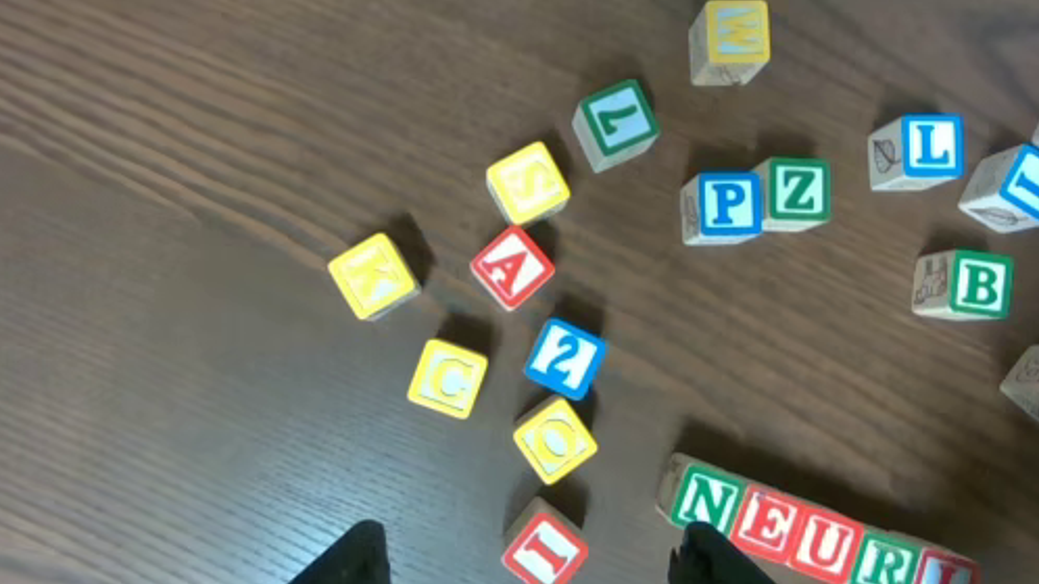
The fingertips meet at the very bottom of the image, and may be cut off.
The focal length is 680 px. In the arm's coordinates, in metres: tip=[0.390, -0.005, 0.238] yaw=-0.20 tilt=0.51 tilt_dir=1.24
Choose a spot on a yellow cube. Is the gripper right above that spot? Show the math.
Yellow cube: at (449, 374)
Where the gripper would land: (488, 415)
Offset right in the picture: about -0.018 m
Offset up in the picture: about 0.022 m
Picture right, in the arm's axes = (cos(yaw), sin(yaw)) = (cos(-0.20), sin(-0.20)) = (0.980, -0.199)
Picture up, in the arm's axes = (-sin(yaw), cos(yaw)) = (0.199, 0.980)
Move = offset right * picture right + offset up * picture up = -0.018 * (0.980, -0.199) + 0.022 * (0.199, 0.980) = (-0.013, 0.025) m
New position = tip + move = (0.390, -0.005) + (-0.013, 0.025) = (0.377, 0.020) m
Length of the move = sqrt((-0.013)^2 + 0.025^2) = 0.028 m
Lined up (within 0.02 m)? 0.028 >= 0.02, so no
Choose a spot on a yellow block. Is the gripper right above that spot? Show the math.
Yellow block: at (370, 272)
Where the gripper would land: (488, 415)
Offset right in the picture: about -0.055 m
Offset up in the picture: about 0.068 m
Picture right, in the arm's axes = (cos(yaw), sin(yaw)) = (cos(-0.20), sin(-0.20)) = (0.980, -0.199)
Picture up, in the arm's axes = (-sin(yaw), cos(yaw)) = (0.199, 0.980)
Move = offset right * picture right + offset up * picture up = -0.055 * (0.980, -0.199) + 0.068 * (0.199, 0.980) = (-0.040, 0.078) m
New position = tip + move = (0.390, -0.005) + (-0.040, 0.078) = (0.350, 0.073) m
Length of the move = sqrt((-0.040)^2 + 0.078^2) = 0.088 m
Lined up (within 0.02 m)? 0.088 >= 0.02, so no
